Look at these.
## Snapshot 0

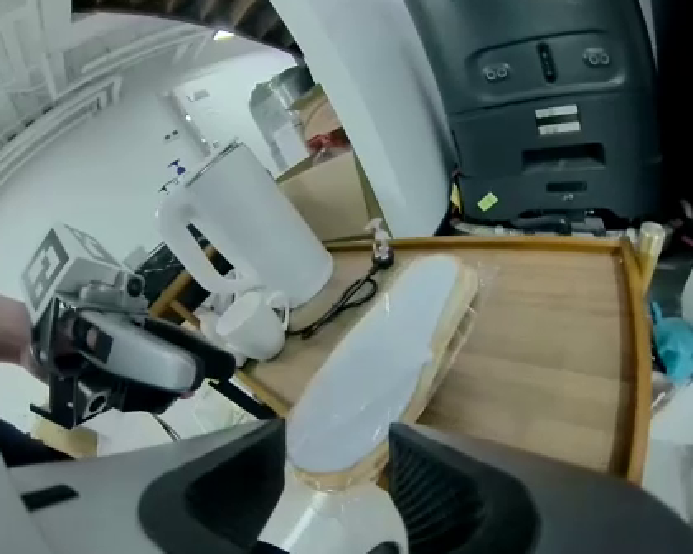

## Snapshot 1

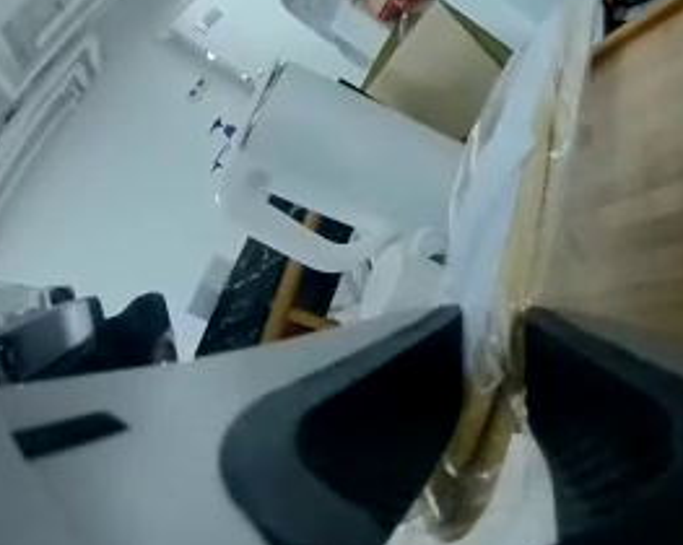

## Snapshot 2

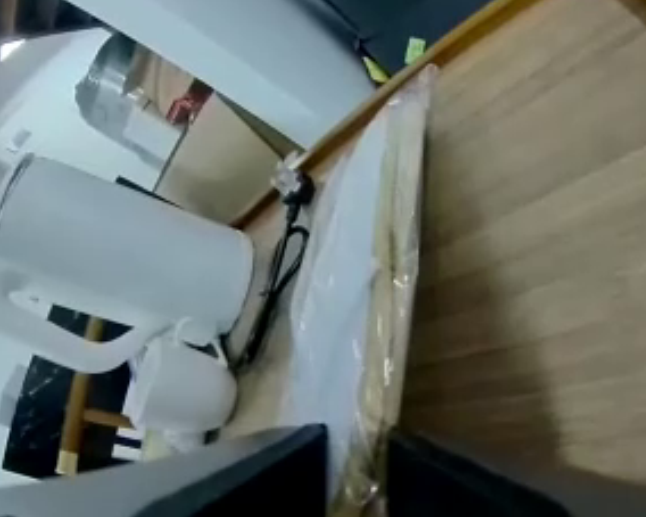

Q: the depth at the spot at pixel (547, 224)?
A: The z-distance from the camera to the spot at pixel (547, 224) is 5.0 inches.
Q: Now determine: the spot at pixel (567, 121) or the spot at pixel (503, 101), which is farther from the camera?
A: Between the spot at pixel (503, 101) and the spot at pixel (567, 121), the one that lies farther from the camera is the spot at pixel (503, 101).
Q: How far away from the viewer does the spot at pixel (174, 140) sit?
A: The estimated depth of the spot at pixel (174, 140) from the camera is 50.9 inches.
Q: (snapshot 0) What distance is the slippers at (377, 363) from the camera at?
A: As far as I can tell, the slippers at (377, 363) are 8.2 inches from the camera.
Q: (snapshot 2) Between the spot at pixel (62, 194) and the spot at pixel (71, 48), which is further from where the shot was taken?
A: Of the spot at pixel (71, 48) and the spot at pixel (62, 194), the camera is farther from the spot at pixel (71, 48).
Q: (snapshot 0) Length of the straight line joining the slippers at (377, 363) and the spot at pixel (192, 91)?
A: Going straight from the slippers at (377, 363) to the spot at pixel (192, 91) covers 155.1 inches.
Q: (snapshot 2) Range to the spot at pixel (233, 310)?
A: The camera sees the spot at pixel (233, 310) at a depth of 14.5 inches.
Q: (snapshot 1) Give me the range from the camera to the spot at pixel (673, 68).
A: Seen from the camera, the spot at pixel (673, 68) lies at a depth of 6.9 inches.
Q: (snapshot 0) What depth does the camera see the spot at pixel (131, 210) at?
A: The distance from the camera to the spot at pixel (131, 210) is 87.9 inches.
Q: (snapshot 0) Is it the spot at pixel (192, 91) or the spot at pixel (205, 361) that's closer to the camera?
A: Checking the spot at pixel (192, 91) against the spot at pixel (205, 361), the one with less depth is the spot at pixel (205, 361).
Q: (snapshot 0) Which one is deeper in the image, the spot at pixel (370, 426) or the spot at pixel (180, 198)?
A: From the camera's viewpoint, the farther of the spot at pixel (180, 198) and the spot at pixel (370, 426) is the spot at pixel (180, 198).
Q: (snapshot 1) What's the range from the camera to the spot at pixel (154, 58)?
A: The depth of the spot at pixel (154, 58) is 122.1 inches.
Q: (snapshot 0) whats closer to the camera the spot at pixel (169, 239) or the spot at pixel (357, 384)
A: Of the spot at pixel (169, 239) and the spot at pixel (357, 384), the one in front from the camera's view is the spot at pixel (357, 384).
